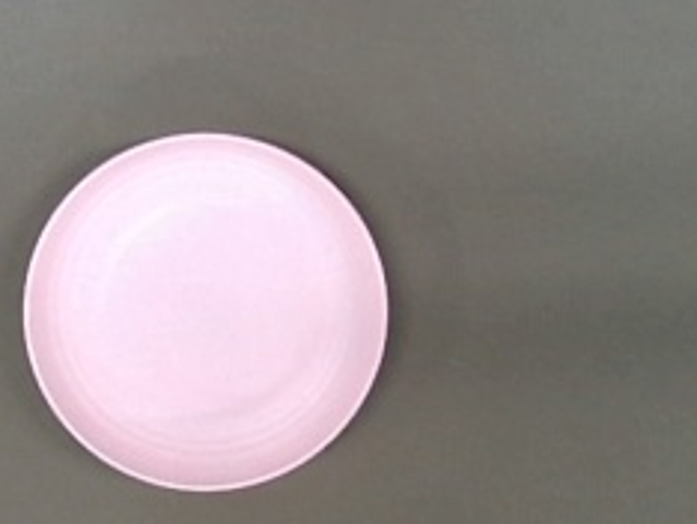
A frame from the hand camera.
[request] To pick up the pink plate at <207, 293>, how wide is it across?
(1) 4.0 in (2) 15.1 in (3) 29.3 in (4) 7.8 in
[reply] 4
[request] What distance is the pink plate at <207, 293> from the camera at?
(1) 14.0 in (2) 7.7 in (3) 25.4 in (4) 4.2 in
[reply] 3
